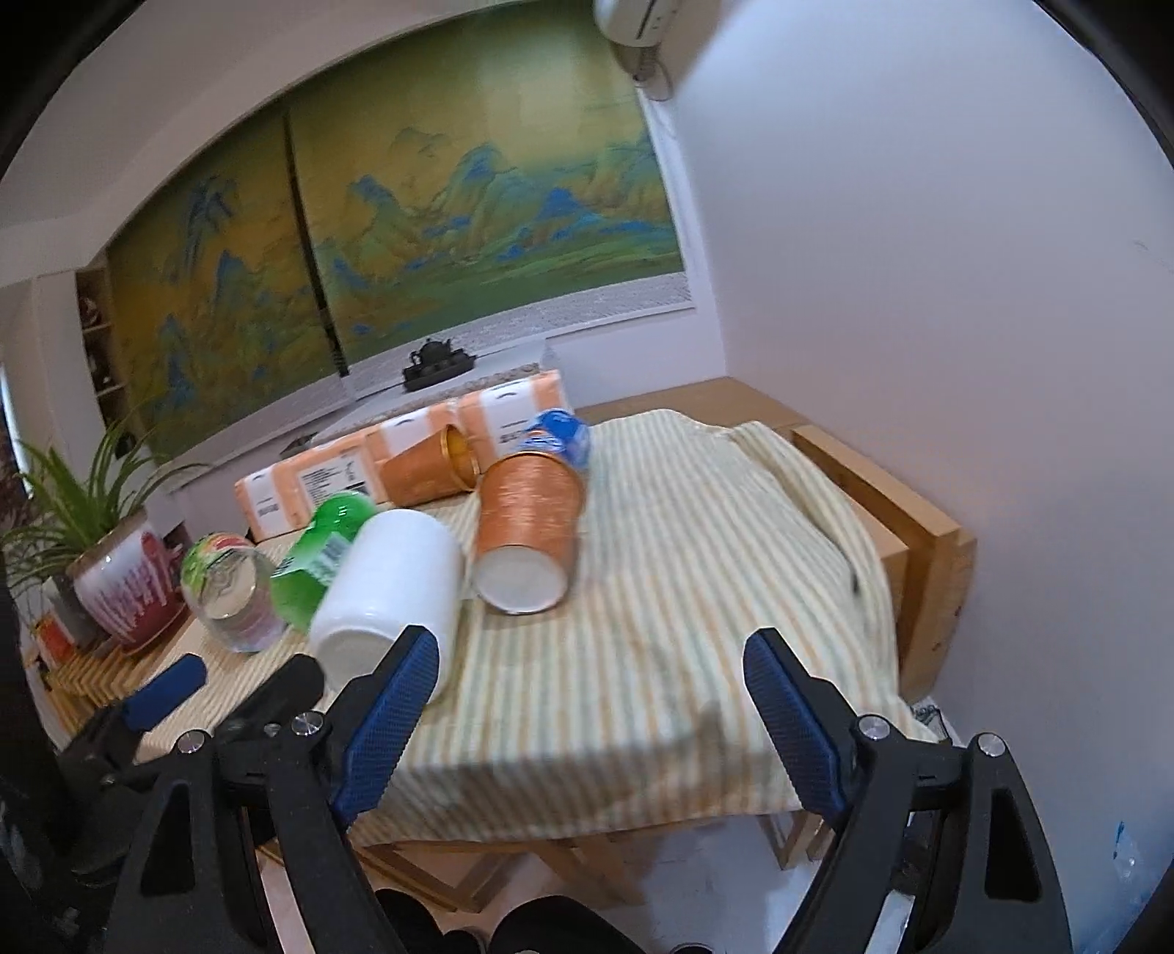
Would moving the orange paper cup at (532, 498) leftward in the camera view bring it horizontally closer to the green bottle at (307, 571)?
yes
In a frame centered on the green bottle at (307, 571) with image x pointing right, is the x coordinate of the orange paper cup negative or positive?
positive
